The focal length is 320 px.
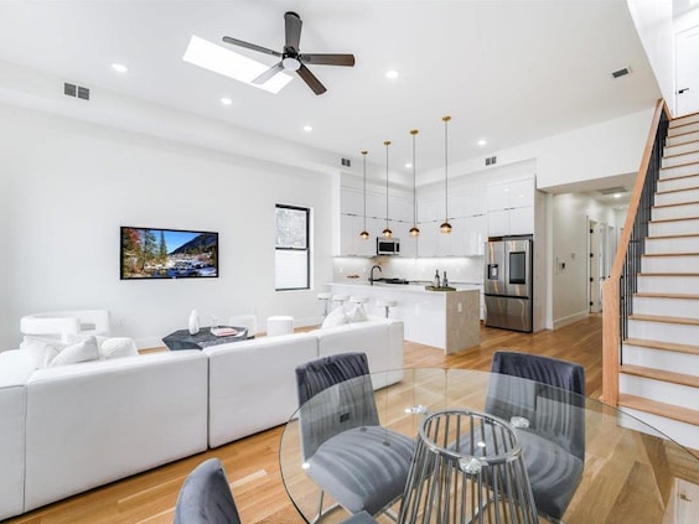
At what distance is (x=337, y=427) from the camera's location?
1.63m

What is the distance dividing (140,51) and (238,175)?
2456 millimetres

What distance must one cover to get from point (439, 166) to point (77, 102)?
6.19 meters

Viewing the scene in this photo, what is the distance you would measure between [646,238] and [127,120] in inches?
256

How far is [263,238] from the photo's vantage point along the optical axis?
6020 millimetres

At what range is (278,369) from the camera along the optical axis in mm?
2511

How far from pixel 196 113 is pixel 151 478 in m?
4.59

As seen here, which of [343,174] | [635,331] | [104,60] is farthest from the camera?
[343,174]

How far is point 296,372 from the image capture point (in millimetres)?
1676

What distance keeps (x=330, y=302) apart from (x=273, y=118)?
11.8 ft

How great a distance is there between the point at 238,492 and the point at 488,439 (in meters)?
1.45

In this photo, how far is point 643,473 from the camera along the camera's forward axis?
1297mm

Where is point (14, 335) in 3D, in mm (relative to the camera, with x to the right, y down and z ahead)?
(-4062, 891, 4067)

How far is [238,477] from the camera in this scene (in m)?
2.00

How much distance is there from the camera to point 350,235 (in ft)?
22.8

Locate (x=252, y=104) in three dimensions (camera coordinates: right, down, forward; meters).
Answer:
(-1.32, -2.16, 4.46)

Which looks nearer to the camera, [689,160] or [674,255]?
[674,255]

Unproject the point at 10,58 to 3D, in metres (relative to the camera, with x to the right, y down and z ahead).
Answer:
(-3.63, -2.18, 3.61)

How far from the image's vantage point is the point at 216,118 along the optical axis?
4.95 m

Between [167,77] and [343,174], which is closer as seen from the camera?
[167,77]

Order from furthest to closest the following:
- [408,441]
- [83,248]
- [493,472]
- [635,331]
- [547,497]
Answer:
[83,248]
[635,331]
[408,441]
[547,497]
[493,472]

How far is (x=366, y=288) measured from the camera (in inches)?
232

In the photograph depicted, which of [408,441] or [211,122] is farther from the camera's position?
[211,122]
